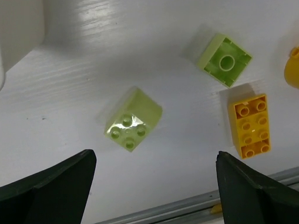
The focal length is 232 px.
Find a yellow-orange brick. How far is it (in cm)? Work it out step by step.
Pixel: (251, 125)
Edges: (231, 129), (269, 124)
Size in pixels = √((269 − 231)² + (129 − 124)²) = 38 px
Real size ≈ 3.5 cm
Distance = focal length × real size ÷ size in pixels = 232 × 3.5 ÷ 38 = 21.4 cm
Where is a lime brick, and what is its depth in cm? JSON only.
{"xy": [133, 119], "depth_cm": 20.0}
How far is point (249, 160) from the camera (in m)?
0.260
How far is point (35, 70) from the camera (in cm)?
18.9
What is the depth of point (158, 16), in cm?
18.2
